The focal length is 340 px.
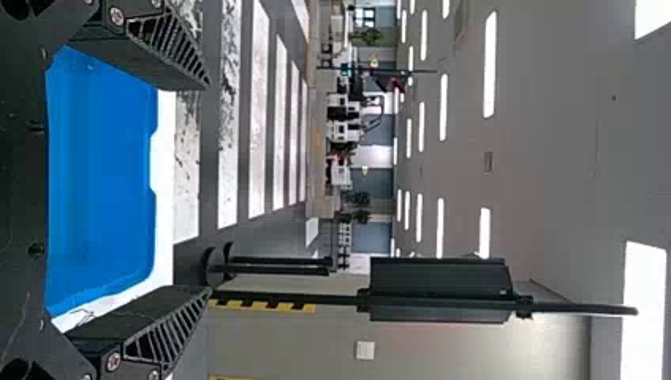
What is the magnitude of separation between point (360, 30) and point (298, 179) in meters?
7.588

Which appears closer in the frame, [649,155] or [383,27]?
[649,155]

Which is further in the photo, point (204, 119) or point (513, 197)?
point (513, 197)

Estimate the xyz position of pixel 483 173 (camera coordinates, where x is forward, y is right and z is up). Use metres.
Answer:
(4.504, 1.944, 0.203)

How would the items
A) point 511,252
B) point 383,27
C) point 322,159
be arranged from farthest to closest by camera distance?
point 383,27
point 322,159
point 511,252

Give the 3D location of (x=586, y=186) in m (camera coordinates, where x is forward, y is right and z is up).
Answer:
(2.428, 1.791, 0.019)

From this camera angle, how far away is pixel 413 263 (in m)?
1.783

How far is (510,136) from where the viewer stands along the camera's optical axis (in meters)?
3.733

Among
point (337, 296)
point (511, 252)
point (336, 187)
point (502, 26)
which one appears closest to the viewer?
point (337, 296)

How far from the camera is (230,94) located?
2.823m

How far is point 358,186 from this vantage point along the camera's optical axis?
1315.3cm

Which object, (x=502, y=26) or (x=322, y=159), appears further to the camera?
(x=322, y=159)

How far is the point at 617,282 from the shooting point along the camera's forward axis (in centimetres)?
208.4

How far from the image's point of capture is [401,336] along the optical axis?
7.965 feet

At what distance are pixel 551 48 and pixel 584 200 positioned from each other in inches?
55.68

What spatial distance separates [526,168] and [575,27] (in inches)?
50.31

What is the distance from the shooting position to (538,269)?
303.2 cm

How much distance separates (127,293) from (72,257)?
130mm

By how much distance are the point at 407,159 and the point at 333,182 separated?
257.0 cm

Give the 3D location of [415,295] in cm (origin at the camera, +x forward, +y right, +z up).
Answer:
(169.9, 39.5, -53.0)

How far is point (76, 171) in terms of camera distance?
429mm

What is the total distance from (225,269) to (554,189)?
2729mm

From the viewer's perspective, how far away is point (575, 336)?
7.655 feet
